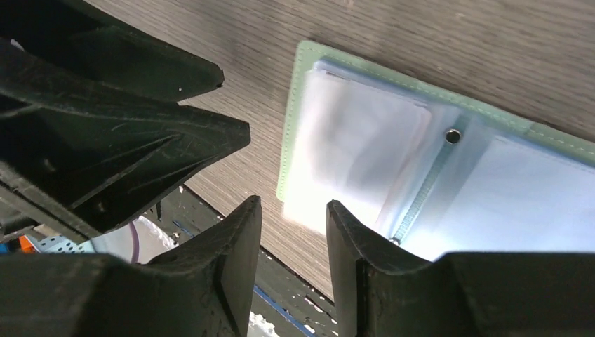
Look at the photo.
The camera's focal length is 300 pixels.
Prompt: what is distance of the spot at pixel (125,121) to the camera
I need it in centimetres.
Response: 11.2 centimetres

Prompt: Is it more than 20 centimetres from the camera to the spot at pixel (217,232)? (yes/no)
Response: No

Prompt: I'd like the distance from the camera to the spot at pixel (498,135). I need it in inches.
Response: 4.4 inches

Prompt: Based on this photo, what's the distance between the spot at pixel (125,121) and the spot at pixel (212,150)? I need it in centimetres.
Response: 4.1 centimetres

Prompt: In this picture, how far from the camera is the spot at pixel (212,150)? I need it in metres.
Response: 0.145 metres

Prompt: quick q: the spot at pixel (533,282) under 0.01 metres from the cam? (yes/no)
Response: No

